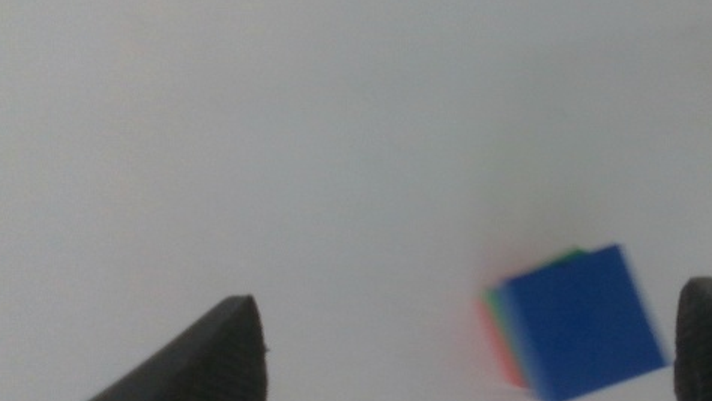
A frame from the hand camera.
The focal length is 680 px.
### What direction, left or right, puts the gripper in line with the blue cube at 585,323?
I'd say right.

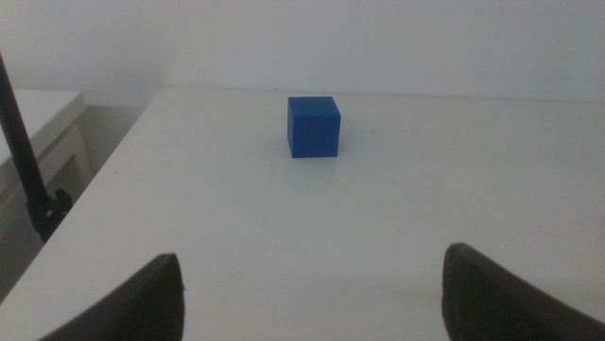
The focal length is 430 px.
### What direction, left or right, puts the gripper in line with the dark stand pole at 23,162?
I'd say left.

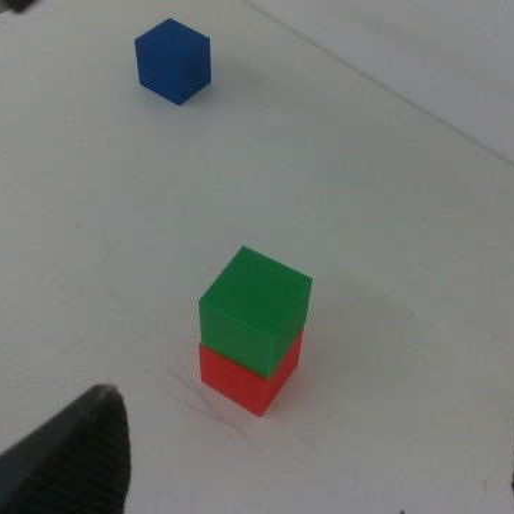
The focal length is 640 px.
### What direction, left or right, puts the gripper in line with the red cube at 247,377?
I'd say left.

